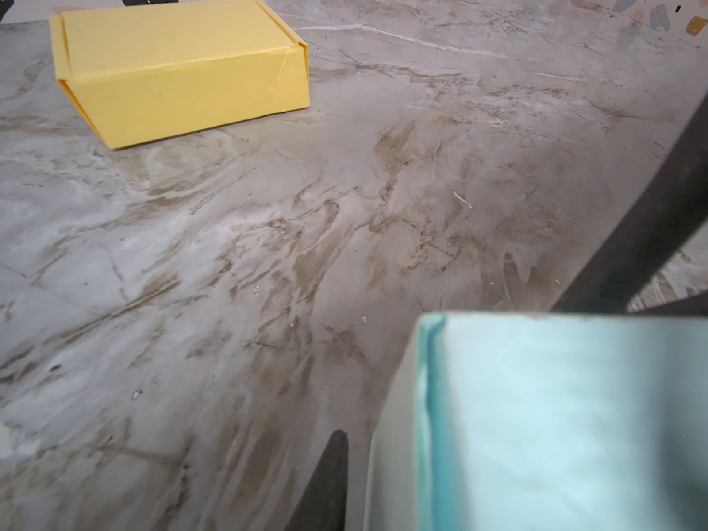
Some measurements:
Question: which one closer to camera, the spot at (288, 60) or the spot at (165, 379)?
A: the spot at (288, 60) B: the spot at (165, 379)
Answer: B: the spot at (165, 379)

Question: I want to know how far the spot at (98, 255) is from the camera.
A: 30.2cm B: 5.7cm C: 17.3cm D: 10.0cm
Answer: C: 17.3cm

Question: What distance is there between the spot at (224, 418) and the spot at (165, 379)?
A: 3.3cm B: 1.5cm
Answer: A: 3.3cm

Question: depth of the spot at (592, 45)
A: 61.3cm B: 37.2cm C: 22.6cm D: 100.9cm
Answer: B: 37.2cm

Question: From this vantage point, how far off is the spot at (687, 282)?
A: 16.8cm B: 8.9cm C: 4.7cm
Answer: A: 16.8cm

